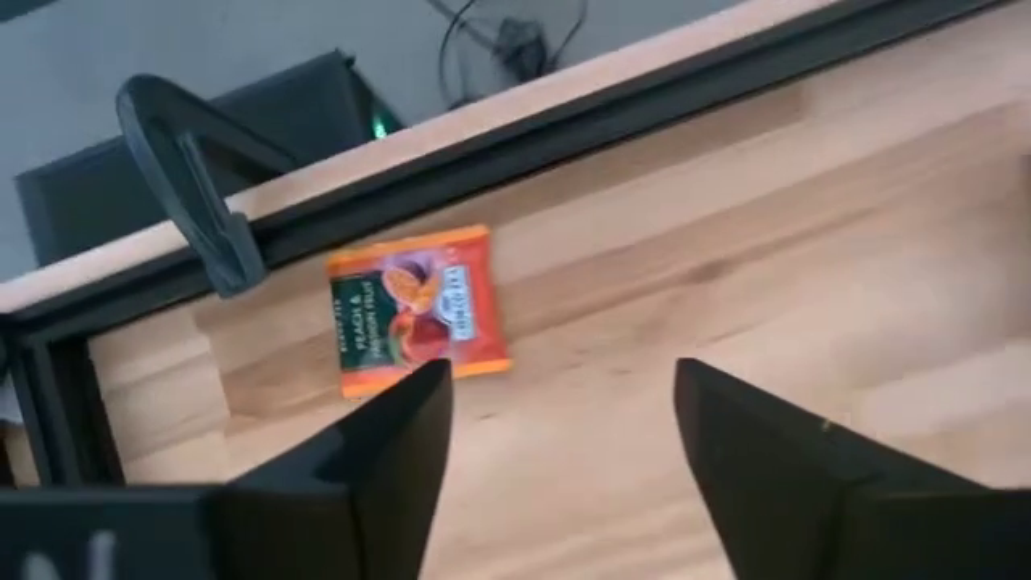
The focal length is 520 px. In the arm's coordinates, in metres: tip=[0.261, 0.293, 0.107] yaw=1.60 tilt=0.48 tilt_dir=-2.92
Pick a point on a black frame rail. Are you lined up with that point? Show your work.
Black frame rail: at (677, 81)
Going straight down, the gripper lands at: (571, 370)
Offset right in the picture ≈ 0.045 m
Offset up in the picture ≈ 0.118 m
Picture right, in the arm's axes = (cos(yaw), sin(yaw)) = (cos(1.60), sin(1.60)) = (-0.029, 1.000)
Picture up, in the arm's axes = (-sin(yaw), cos(yaw)) = (-1.000, -0.029)
Move = offset right * picture right + offset up * picture up = 0.045 * (-0.029, 1.000) + 0.118 * (-1.000, -0.029) = (-0.119, 0.042) m
Goal = tip + move = (0.261, 0.293) + (-0.119, 0.042) = (0.142, 0.335) m
Length of the move = sqrt((-0.119)^2 + 0.042^2) = 0.126 m
Lined up (within 0.02 m)? 0.126 >= 0.02, so no
